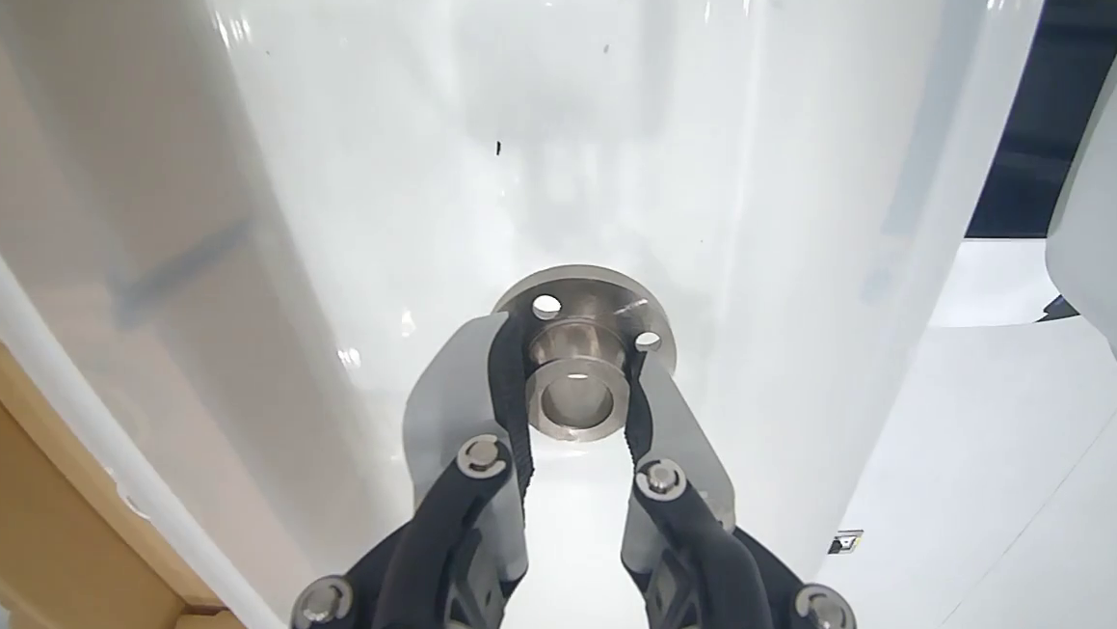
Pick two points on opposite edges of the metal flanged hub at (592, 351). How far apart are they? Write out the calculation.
True size ≈ 4.9 cm
Endpoints: (566, 266), (616, 429)
Size in the image = sqrt((616 - 566)^2 + (429 - 266)^2) = 170 px
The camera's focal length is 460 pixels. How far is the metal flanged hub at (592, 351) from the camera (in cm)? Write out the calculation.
Distance = focal length * true size / size in the image = 460 * 4.9 / 170 = 13.3 cm
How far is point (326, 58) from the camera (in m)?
0.143
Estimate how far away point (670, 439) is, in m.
0.099
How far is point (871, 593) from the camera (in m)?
1.651
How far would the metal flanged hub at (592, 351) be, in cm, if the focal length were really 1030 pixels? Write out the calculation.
Distance = focal length * true size / size in the image = 1030 * 4.9 / 170 = 29.7 cm
